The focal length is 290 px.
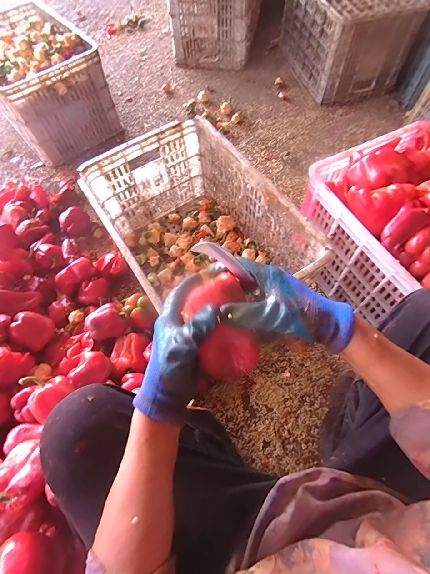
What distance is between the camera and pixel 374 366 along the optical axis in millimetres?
300

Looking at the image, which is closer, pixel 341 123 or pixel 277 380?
pixel 277 380

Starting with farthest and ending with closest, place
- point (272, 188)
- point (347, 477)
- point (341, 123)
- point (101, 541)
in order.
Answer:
point (341, 123), point (272, 188), point (347, 477), point (101, 541)

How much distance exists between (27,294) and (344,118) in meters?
1.28

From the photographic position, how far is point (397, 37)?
1.06 meters

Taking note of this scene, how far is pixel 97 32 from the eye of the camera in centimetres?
147.1

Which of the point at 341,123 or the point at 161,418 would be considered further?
the point at 341,123

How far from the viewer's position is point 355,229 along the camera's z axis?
1.948ft

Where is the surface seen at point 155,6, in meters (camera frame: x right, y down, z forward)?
(-0.311, -1.469, 1.537)

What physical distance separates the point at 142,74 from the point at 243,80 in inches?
18.35

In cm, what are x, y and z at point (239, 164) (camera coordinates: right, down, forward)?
(5.7, -28.7, 68.7)

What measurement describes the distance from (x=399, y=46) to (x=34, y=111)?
51.32 inches

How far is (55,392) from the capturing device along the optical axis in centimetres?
56.0

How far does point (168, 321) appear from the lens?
341 mm

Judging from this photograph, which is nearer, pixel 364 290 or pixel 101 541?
pixel 101 541

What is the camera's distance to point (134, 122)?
47.07 inches

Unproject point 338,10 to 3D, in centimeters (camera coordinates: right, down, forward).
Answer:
(42.1, -93.9, 99.7)

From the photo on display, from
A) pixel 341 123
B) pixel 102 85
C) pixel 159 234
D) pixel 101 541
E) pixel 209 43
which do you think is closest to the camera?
pixel 101 541

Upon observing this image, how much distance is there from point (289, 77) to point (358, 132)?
0.45 metres

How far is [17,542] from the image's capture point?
0.45 metres

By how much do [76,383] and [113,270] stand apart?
0.34 meters

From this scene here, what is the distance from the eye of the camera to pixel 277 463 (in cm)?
65.1

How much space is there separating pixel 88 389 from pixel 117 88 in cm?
140.1
